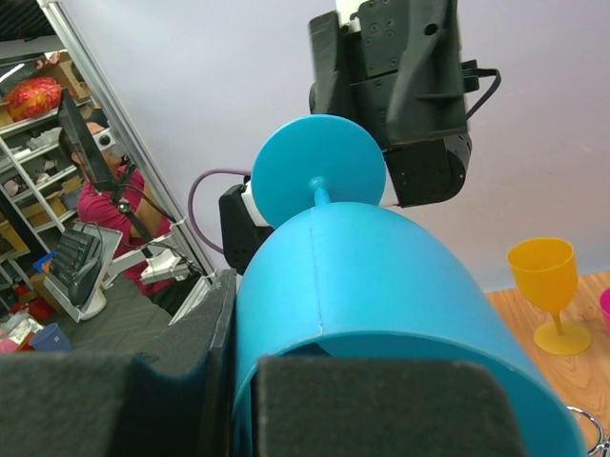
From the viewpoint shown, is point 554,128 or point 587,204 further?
point 587,204

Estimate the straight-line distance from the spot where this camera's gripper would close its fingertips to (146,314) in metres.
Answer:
3.339

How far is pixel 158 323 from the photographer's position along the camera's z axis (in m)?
2.953

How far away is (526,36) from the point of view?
0.672m

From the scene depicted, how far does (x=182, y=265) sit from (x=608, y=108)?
1.348 m

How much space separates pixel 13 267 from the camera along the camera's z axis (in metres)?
4.024

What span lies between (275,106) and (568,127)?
0.504m

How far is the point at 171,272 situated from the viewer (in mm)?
1581

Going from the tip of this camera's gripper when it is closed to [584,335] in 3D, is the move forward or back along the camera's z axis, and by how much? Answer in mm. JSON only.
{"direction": "forward", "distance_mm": 530}

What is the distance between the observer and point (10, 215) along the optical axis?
12.740 ft

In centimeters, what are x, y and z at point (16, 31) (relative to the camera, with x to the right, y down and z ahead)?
(-296.0, -202.7, 388.2)

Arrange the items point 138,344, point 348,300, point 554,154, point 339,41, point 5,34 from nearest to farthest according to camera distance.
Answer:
point 348,300 < point 339,41 < point 554,154 < point 138,344 < point 5,34

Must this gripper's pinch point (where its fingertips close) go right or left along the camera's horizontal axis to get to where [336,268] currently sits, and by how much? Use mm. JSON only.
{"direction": "right", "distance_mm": 29}

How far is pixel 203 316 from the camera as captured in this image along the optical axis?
0.315ft

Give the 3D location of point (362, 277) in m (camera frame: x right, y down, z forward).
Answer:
(0.013, 0.011, 0.094)

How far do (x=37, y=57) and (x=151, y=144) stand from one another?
4459 mm

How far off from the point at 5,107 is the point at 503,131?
4.589 meters

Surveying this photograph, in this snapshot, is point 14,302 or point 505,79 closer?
point 505,79

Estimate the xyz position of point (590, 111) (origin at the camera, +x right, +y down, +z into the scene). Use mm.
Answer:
(461, -190, 710)

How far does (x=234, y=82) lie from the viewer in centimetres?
78.5

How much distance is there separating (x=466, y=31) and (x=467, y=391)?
0.768 meters

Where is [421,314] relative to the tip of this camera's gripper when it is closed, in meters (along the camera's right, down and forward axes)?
(0.044, -0.002, -0.065)

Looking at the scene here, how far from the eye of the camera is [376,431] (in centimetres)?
3.1

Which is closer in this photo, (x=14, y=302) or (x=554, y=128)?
(x=554, y=128)

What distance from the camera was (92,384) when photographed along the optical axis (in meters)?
0.030

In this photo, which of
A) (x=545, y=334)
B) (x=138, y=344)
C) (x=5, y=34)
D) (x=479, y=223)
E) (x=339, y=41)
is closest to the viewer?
(x=339, y=41)

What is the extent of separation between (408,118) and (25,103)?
4691 millimetres
